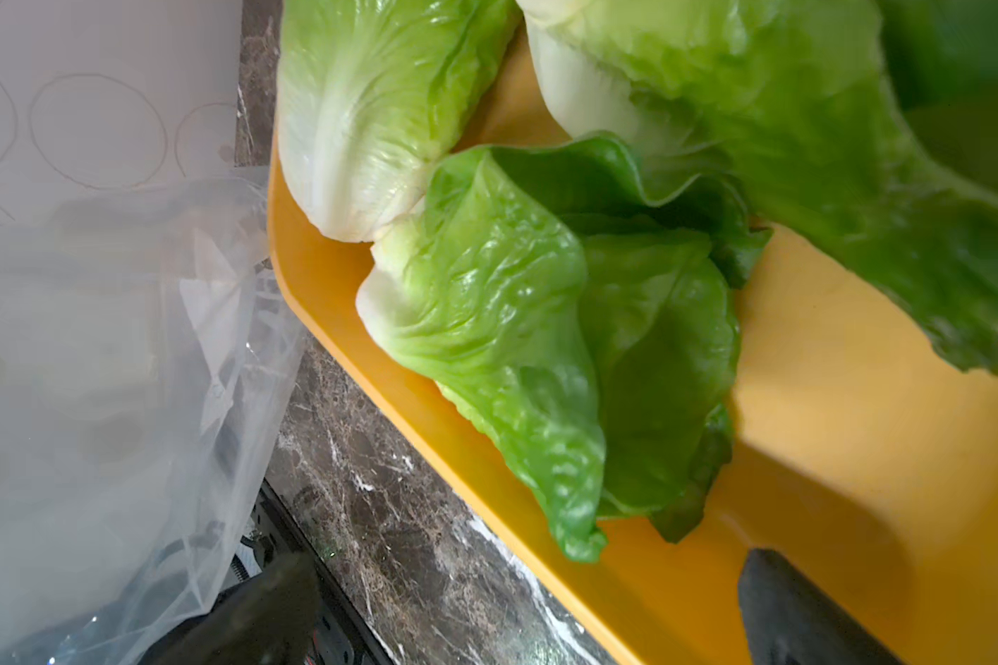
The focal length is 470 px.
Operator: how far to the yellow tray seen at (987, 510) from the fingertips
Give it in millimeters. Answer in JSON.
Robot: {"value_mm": 129}
